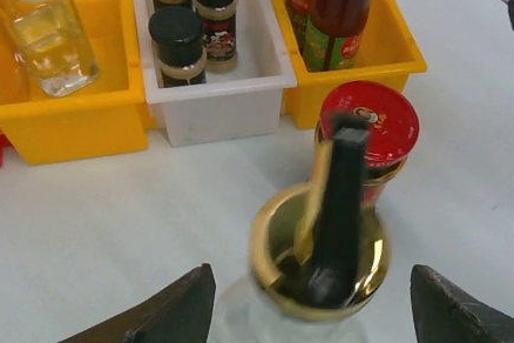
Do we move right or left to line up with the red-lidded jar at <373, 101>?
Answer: Right.
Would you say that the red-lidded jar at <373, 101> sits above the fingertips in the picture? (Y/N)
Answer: Y.
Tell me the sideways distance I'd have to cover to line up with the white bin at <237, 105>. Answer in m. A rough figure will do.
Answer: Left by 0.06 m.
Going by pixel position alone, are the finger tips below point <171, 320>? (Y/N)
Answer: N.
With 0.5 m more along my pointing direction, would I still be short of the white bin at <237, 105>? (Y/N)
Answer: N.
